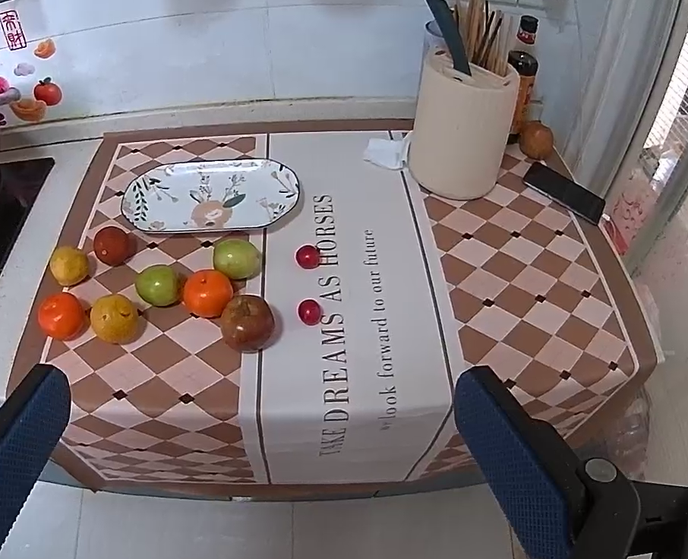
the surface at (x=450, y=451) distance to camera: 0.655 m
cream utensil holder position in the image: (x=462, y=140)
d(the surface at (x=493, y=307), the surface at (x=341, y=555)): 0.847 m
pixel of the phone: (x=564, y=191)
